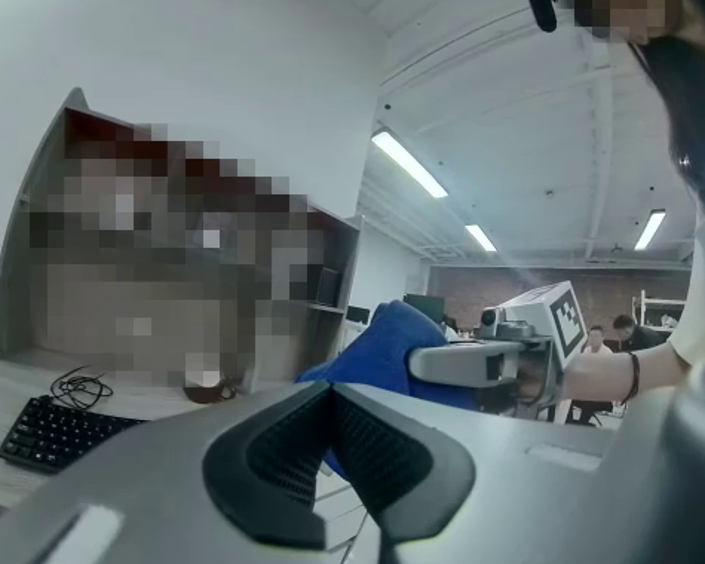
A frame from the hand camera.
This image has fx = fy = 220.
(1) How far into the scene is the cloth at <382, 342>, counting from the camera (m)? Leave out the unit.
Solution: 0.18
(2) Which is the far one, pixel <463, 134> or pixel <251, 156>?
Solution: pixel <463, 134>
(3) From this vantage point, how far off is pixel <389, 193> (m)? Leave out the unit.
Solution: 3.43
(4) Find the distance between pixel <475, 199> and the camera. (in m) Leave out the unit.
Solution: 3.07
